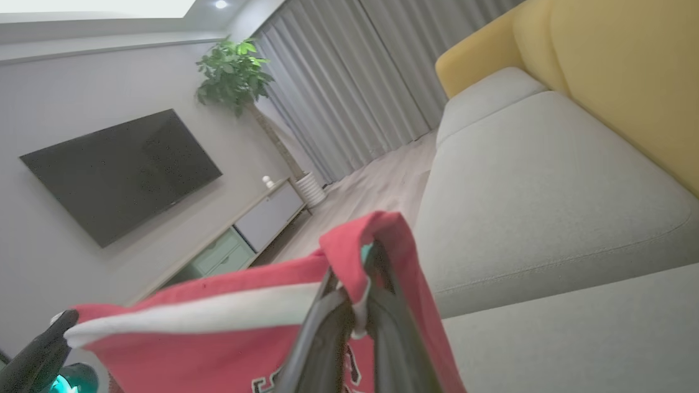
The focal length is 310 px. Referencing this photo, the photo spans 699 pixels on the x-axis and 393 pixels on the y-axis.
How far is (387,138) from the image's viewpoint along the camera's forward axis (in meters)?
3.90

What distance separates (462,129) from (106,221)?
2372mm

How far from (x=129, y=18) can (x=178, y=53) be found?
569 millimetres

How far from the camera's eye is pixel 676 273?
32.8 cm

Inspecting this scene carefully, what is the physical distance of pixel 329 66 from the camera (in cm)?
371.7

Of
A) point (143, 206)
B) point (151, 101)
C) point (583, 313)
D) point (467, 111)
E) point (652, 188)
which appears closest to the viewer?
point (583, 313)

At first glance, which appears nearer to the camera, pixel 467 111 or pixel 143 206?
pixel 467 111

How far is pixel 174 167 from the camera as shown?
267.4 cm

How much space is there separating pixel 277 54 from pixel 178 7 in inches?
43.92

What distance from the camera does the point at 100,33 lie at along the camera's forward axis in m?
2.71

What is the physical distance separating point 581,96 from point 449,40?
250.6 centimetres

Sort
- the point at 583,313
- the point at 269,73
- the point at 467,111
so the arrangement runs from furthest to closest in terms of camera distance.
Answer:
the point at 269,73
the point at 467,111
the point at 583,313

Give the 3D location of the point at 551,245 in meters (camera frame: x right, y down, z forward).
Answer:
(0.352, 0.086, 0.517)

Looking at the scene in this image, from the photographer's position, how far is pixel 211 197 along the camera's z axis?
2.89m

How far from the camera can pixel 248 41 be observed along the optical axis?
374.2 centimetres

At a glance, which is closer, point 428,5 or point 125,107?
point 125,107

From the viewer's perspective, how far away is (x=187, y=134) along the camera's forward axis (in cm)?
291.0

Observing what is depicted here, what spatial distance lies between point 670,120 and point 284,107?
13.048ft

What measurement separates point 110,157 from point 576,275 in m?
2.86

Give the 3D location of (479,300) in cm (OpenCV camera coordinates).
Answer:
(25.2, 20.0, 57.0)

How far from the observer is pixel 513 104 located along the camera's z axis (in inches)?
51.62

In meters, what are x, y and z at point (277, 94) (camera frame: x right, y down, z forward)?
(-0.922, -1.297, 4.048)
